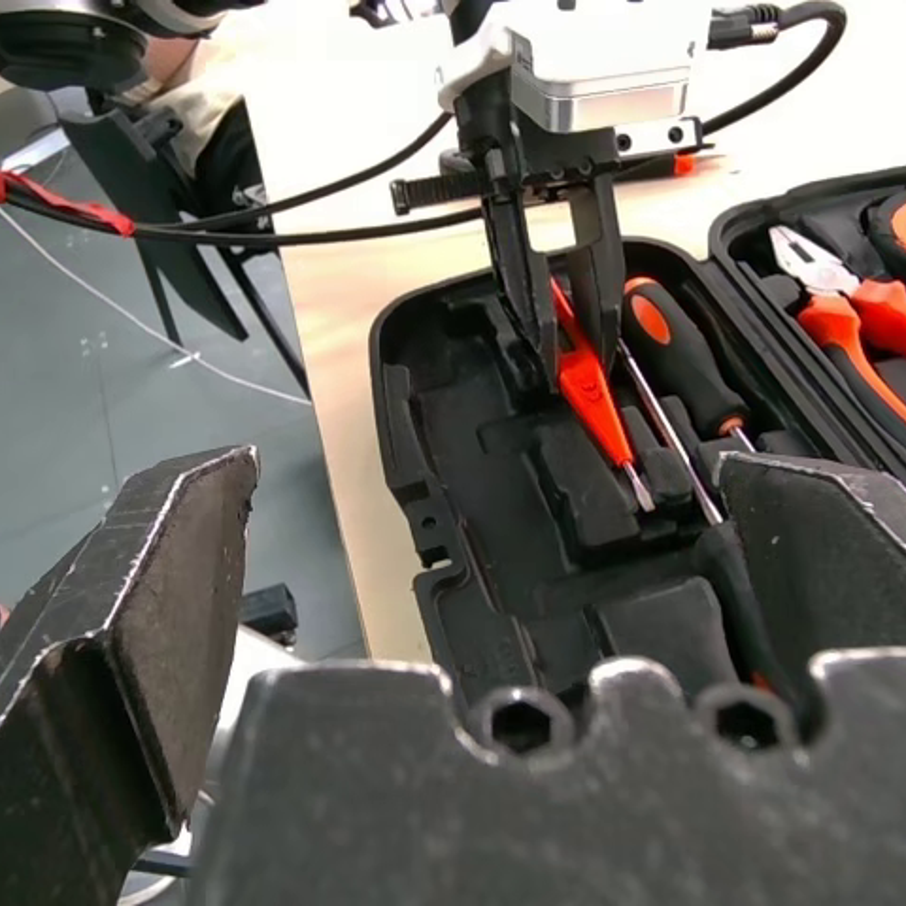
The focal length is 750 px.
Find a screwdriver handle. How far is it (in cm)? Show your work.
Location: (667, 344)
Edges: (650, 376), (705, 341)
Size in the image = sqrt((705 - 650)^2 + (376 - 341)^2) = 65 px
True size ≈ 2.4 cm
Distance = focal length * true size / size in the image = 750 * 2.4 / 65 = 27.7 cm
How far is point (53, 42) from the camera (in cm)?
26.3
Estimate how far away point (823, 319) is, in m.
0.274
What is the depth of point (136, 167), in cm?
92.3
